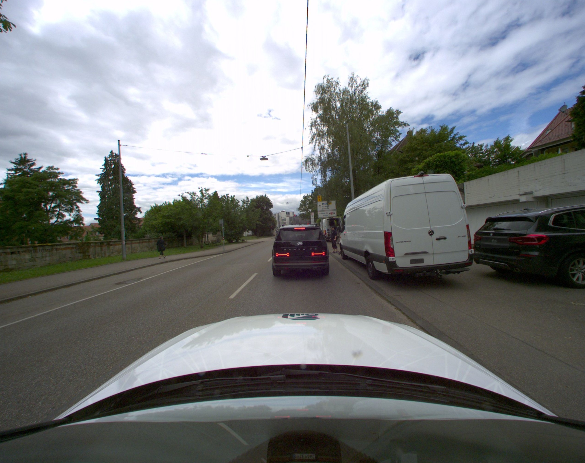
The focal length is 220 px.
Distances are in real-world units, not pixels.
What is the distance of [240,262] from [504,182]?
1269 cm

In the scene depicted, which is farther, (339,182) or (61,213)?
(61,213)

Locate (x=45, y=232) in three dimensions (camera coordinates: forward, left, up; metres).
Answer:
(37.99, 40.96, -0.20)

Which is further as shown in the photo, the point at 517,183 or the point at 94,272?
the point at 94,272

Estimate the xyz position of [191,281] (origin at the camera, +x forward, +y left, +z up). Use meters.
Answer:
(7.40, 3.28, -1.61)

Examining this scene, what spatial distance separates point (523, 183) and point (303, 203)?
54576 millimetres

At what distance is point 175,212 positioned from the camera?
84.6 ft

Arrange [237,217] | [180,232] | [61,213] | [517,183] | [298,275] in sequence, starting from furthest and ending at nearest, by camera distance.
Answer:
[61,213] > [237,217] > [180,232] > [517,183] > [298,275]

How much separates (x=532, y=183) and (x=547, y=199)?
0.85 metres

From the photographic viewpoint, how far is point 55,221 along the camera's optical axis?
4428 centimetres

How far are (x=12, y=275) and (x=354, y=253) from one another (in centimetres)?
1533

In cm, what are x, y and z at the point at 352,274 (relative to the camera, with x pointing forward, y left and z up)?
(734, -199, -141)

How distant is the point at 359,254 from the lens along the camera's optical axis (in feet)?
24.8

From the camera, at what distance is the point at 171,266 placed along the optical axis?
12.5m

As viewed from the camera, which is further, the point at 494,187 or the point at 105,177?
the point at 105,177

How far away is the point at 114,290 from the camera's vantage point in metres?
7.46

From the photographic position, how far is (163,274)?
985 centimetres

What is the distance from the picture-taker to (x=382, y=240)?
531 centimetres

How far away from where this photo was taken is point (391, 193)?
513cm

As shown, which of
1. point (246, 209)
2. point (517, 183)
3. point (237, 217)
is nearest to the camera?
point (517, 183)

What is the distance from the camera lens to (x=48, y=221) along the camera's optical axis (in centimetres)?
3690

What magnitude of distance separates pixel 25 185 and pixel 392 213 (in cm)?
5402

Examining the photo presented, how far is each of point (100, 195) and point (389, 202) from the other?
188 ft
